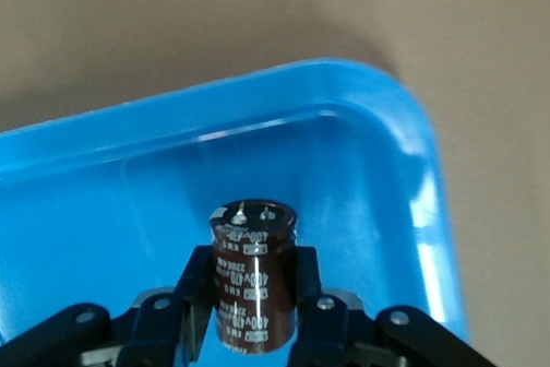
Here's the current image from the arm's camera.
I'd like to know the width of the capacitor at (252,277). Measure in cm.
2.7 centimeters
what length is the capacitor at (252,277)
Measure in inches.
2.0 inches
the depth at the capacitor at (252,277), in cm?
13.3 centimeters
